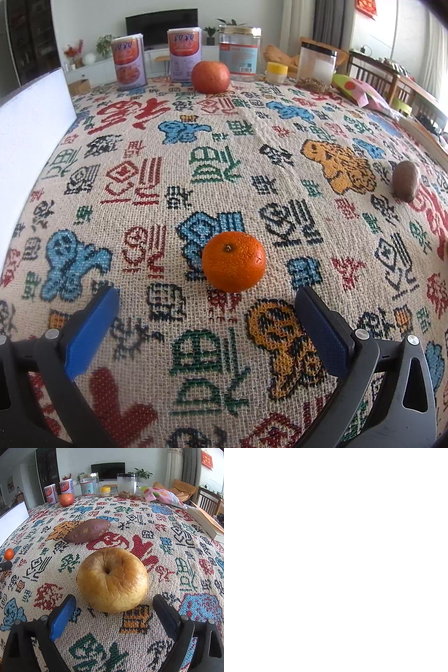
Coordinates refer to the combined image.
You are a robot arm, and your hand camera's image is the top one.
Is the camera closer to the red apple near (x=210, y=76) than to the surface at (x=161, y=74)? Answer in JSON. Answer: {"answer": true}
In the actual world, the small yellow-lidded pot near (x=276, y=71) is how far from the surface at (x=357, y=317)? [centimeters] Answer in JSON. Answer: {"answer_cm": 45.5}
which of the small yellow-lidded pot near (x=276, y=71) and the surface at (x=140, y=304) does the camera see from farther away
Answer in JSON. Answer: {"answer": "small yellow-lidded pot near (x=276, y=71)"}
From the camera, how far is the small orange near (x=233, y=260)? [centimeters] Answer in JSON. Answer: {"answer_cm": 9.8}
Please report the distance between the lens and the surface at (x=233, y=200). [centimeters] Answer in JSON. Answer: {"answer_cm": 15.5}
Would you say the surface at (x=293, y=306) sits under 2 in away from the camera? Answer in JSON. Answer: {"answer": false}
